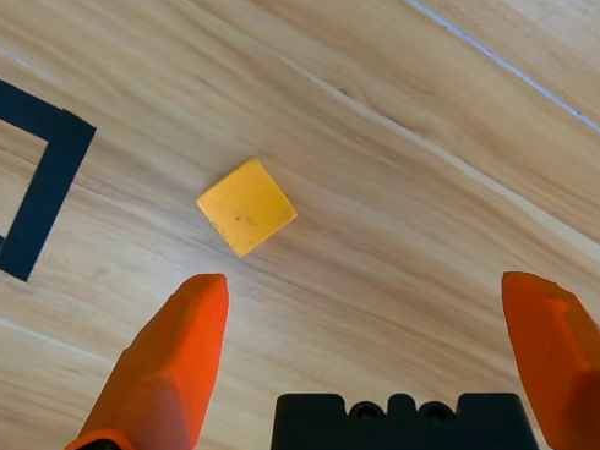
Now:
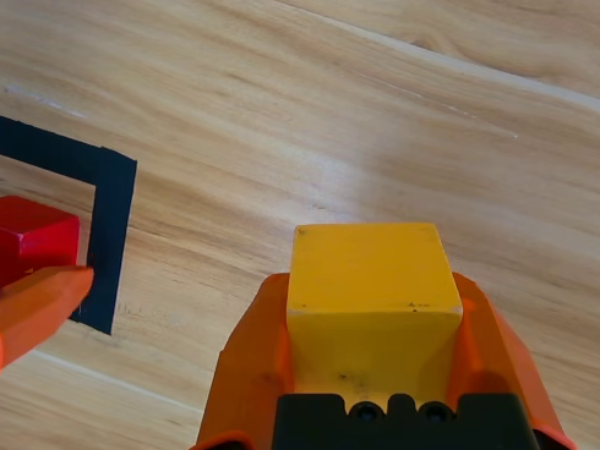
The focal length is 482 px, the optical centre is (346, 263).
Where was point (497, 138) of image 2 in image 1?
[385, 166]
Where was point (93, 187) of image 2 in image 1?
[45, 143]
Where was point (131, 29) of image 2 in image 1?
[118, 21]
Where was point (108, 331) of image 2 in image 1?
[25, 279]
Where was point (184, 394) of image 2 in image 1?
[94, 344]
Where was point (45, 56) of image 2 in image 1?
[25, 20]
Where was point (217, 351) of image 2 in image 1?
[136, 305]
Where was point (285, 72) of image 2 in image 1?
[243, 87]
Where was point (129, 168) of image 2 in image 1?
[86, 132]
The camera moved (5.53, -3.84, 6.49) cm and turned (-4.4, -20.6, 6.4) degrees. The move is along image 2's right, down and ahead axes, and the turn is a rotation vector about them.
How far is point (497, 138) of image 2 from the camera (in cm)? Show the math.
Match in image 1: (385, 166)
Lens distortion: small
Without the rotation = (385, 166) rotated by (4.4, 20.6, -6.4) degrees = (560, 100)
Shift in x = 560 − 497 = 63 px
Pixels from centre = 560 − 346 = 214 px
Depth = (focal length × move right − pixels from centre × move ahead) / shift = (482 × 5.53 − 214 × 6.49) / 63 = (2665.46 − 1388.86) / 63 = 1276.6 / 63 = 20.3 cm
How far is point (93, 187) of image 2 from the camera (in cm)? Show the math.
Match in image 1: (45, 143)
Lens distortion: small
Without the rotation = (45, 143) rotated by (4.4, 20.6, -6.4) degrees = (234, 144)
Shift in x = 234 − 93 = 141 px
Pixels from centre = 234 − 346 = -112 px
Depth = (focal length × move right − pixels from centre × move ahead) / shift = (482 × 5.53 − (-112) × 6.49) / 141 = (2665.46 − (-726.88)) / 141 = 3392.34 / 141 = 24.1 cm
